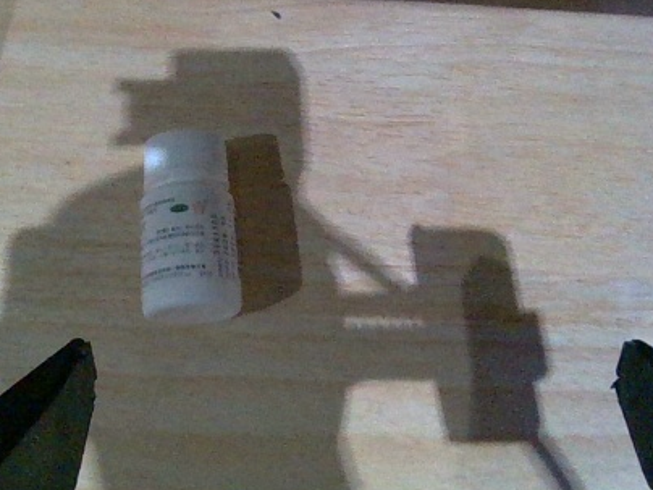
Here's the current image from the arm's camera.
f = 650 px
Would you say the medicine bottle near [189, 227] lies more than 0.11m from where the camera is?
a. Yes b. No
a. Yes
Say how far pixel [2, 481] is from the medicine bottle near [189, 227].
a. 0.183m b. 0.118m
b. 0.118m
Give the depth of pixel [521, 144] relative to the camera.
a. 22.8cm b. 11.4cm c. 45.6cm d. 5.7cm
a. 22.8cm
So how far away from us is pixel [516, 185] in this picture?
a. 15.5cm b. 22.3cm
b. 22.3cm
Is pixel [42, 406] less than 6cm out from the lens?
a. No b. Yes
a. No
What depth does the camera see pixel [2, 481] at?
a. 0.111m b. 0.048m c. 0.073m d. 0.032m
c. 0.073m
